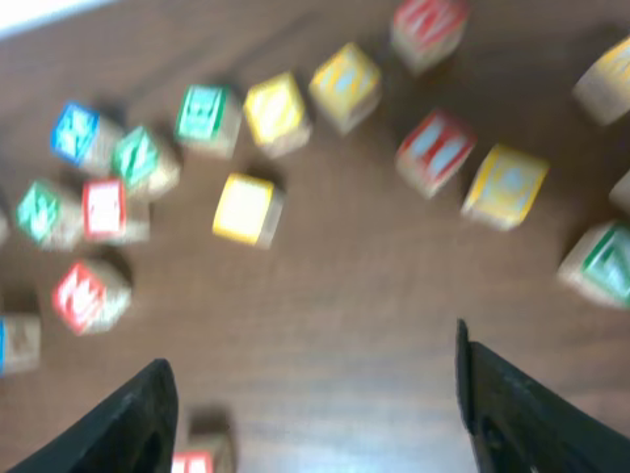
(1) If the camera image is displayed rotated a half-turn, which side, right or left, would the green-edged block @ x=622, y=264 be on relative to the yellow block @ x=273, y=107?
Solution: Left.
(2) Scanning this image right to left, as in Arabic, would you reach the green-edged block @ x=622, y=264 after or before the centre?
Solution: Before.
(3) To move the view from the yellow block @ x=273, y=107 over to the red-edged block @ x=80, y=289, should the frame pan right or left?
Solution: Left.
